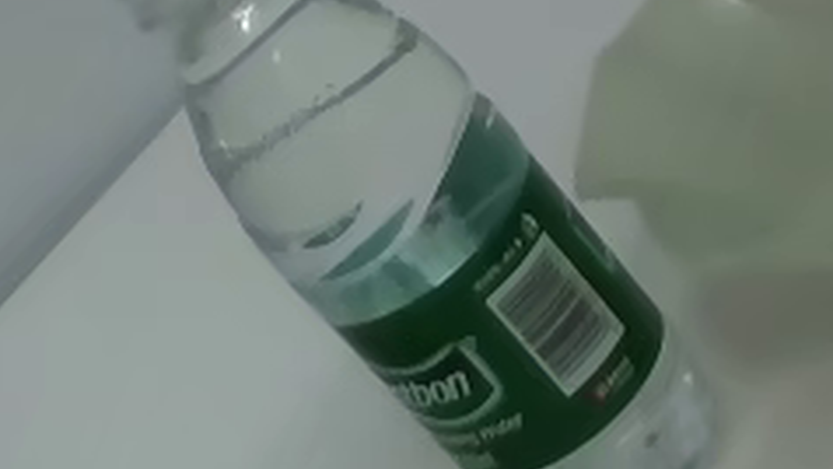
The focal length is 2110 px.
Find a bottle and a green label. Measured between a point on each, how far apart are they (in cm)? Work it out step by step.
Bottle: at (358, 152), depth ≈ 44.0 cm
Green label: at (530, 351), depth ≈ 45.6 cm
Offset in the image plane ≈ 5.6 cm
Depth offset = 45.6 − 44.0 = 1.6 cm
Total distance = √(offset in the image plane² + depth offset²) = √(5.6² + 1.6²) = 5.8 cm
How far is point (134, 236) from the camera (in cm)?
85.3
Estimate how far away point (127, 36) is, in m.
0.920
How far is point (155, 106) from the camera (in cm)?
93.2
